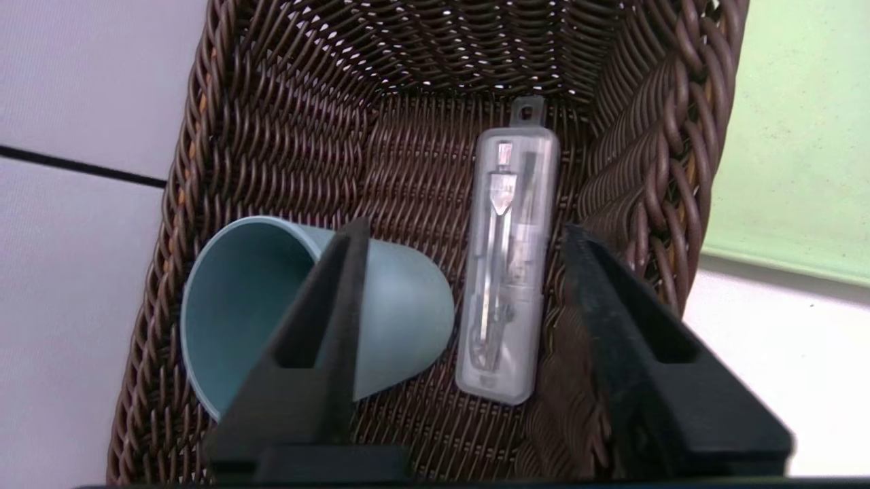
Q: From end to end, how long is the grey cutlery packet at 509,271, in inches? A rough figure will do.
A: That's around 6 in.
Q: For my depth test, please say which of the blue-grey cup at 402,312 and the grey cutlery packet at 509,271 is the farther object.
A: The grey cutlery packet is more distant.
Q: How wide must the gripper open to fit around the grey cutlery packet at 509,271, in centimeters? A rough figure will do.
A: roughly 4 cm
